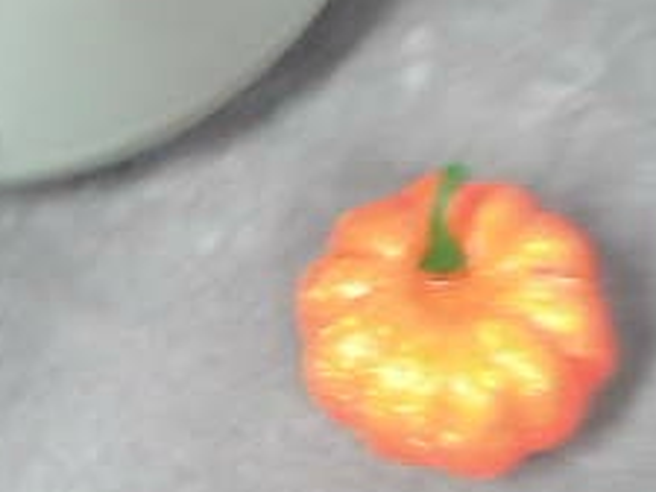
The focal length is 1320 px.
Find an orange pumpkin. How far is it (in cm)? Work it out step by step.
Pixel: (455, 326)
Endpoints: (328, 242), (587, 409)
Size in the image = √((587 - 328)² + (409 - 242)²) = 308 px
Real size ≈ 8.0 cm
Distance from the camera = focal length × real size / size in the image = 1320 × 8.0 / 308 = 34.3 cm
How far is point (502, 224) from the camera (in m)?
0.34
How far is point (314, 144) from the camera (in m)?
0.43
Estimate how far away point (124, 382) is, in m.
0.42
